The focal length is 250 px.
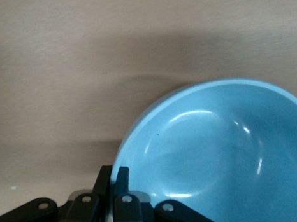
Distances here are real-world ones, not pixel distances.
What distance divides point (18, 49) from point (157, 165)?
0.136 m

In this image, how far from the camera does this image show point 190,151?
0.195 m

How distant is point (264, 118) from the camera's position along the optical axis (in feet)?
0.573

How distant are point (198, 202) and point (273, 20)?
15.0cm

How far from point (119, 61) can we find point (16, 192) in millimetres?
138

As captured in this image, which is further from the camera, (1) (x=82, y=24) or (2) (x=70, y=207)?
(1) (x=82, y=24)

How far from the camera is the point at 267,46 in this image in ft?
0.632

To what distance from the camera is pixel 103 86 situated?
18.6cm

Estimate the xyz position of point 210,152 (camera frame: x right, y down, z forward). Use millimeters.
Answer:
(47, 32, 196)

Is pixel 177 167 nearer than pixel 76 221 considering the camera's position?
No

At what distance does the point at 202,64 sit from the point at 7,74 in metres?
0.147

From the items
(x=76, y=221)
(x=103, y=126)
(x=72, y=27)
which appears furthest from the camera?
(x=103, y=126)

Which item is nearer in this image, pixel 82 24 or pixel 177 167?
pixel 82 24

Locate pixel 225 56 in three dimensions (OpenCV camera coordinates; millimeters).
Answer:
(58, -42, 191)

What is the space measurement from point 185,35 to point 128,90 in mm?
60

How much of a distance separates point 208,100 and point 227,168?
58mm

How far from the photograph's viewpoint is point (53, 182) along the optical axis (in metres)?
0.200

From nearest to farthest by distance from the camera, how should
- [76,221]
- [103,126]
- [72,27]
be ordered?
[76,221] < [72,27] < [103,126]

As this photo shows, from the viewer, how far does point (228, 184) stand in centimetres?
19.7

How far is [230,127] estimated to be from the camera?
19.0 centimetres

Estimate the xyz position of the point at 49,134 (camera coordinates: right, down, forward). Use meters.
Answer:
(-0.078, 0.019, 0.190)

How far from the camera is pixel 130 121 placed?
195 mm

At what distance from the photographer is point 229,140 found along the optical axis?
7.61 inches
